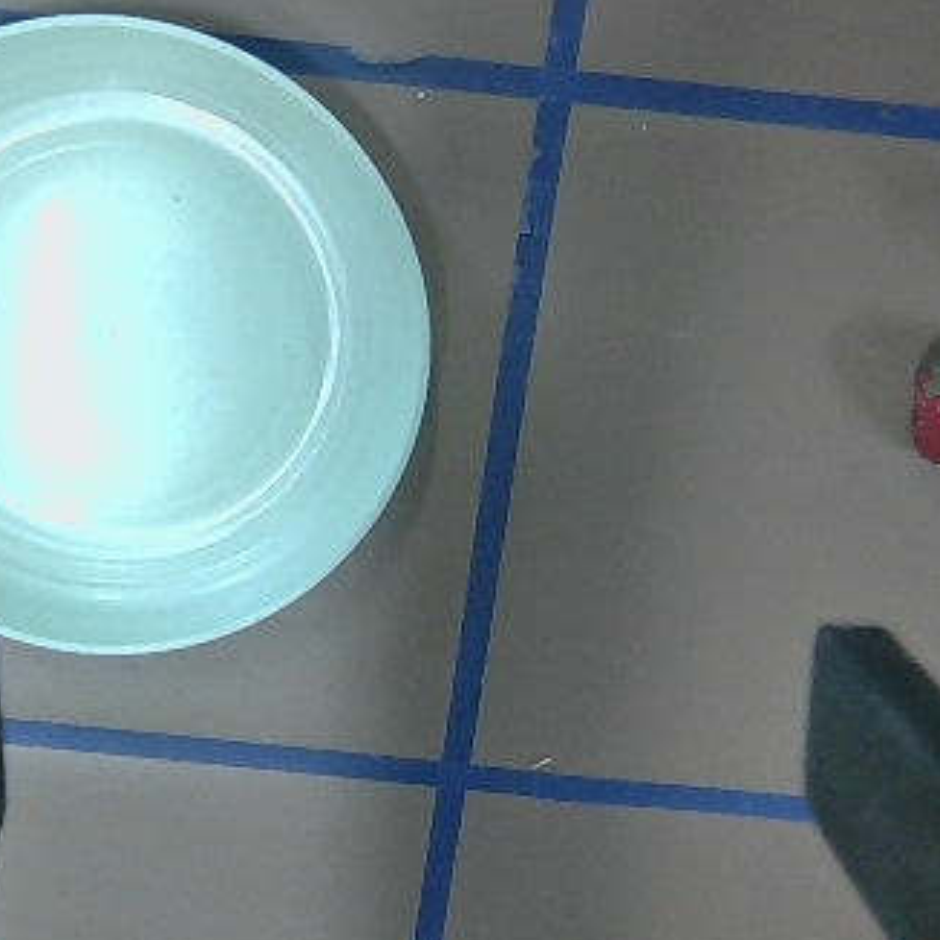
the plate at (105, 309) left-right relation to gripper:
left
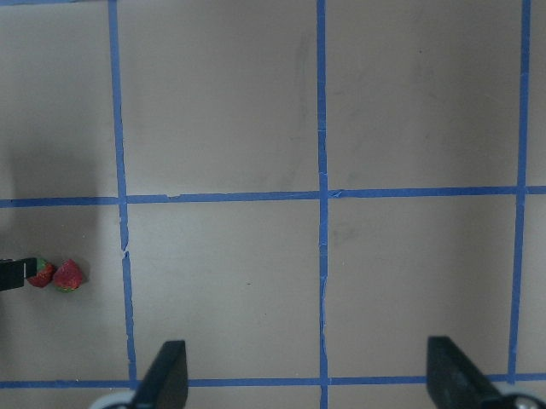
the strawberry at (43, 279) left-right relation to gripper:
left
